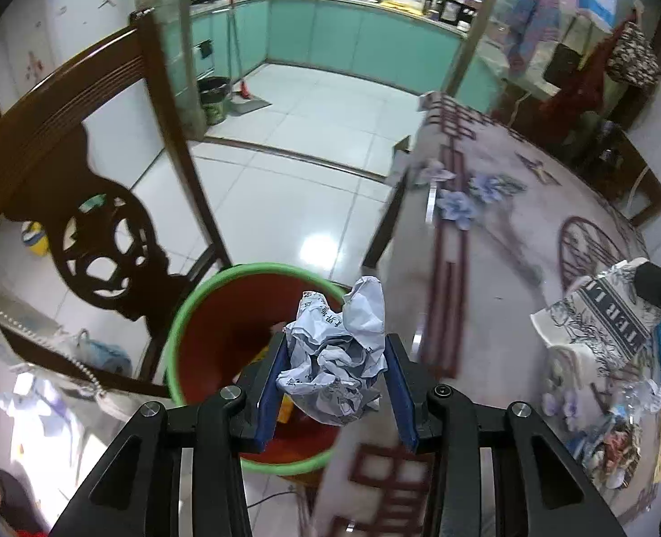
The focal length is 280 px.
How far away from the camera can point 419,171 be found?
0.37 metres

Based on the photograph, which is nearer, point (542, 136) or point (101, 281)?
point (101, 281)

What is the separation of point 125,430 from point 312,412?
0.226 ft

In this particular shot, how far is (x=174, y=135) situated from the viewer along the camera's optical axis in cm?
32.0

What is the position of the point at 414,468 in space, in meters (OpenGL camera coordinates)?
(0.068, -0.166, -0.178)

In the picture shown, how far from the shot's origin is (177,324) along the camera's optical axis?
0.28m

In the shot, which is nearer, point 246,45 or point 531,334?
point 531,334

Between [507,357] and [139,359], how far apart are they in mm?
1130

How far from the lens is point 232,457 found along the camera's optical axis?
54 millimetres

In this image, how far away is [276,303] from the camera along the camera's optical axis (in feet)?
1.31

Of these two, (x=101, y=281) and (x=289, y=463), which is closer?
(x=289, y=463)

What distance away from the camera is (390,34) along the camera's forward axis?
64.77 inches

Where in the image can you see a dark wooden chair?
(84, 194)

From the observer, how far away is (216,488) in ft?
0.14

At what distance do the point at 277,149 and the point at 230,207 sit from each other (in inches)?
18.86

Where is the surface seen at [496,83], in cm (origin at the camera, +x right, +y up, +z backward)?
(67.3, 75.2, -78.4)

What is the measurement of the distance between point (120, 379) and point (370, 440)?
393 mm

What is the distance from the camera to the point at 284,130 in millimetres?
1533
